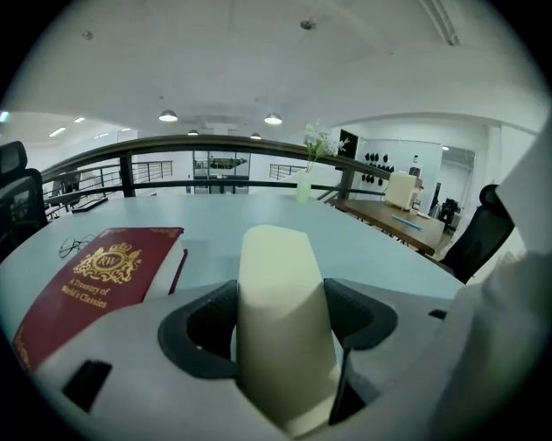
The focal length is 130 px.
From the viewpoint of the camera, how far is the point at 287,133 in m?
4.623

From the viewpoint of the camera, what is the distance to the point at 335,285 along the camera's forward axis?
75 millimetres

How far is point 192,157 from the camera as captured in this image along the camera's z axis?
5579 mm

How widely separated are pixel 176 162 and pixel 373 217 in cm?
777.8

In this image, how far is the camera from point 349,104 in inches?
80.42

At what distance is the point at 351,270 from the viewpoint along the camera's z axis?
7.38 inches

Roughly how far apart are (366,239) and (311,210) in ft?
0.693

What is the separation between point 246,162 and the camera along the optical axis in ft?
20.315

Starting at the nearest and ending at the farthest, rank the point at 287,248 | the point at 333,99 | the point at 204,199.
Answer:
the point at 287,248 → the point at 204,199 → the point at 333,99

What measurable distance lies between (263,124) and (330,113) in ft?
9.936

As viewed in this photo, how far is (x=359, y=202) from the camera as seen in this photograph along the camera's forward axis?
0.786 meters

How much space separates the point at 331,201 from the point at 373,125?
4.328m

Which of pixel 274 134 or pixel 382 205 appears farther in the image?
pixel 274 134

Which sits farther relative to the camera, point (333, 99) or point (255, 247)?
point (333, 99)

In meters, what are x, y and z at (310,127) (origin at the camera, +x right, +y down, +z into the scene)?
(0.123, -0.329, 0.398)

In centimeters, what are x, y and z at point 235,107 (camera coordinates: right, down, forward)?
(-141.1, -390.6, 358.9)

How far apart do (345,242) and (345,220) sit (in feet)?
0.534

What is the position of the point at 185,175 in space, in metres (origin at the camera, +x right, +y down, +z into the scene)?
(-4.674, -2.305, 5.869)

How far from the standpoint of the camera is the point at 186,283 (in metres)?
0.141

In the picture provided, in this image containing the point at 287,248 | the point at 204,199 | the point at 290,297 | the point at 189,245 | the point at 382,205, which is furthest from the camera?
the point at 382,205

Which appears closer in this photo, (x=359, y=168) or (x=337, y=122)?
(x=359, y=168)

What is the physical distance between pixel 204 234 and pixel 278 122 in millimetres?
4362

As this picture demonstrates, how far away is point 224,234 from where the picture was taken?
0.260 meters
